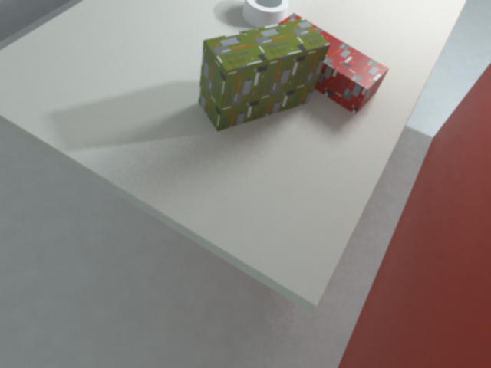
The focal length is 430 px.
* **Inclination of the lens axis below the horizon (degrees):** 54°
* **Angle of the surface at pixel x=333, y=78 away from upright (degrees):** 0°
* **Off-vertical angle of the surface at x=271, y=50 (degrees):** 90°
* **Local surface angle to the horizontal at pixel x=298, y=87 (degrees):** 90°
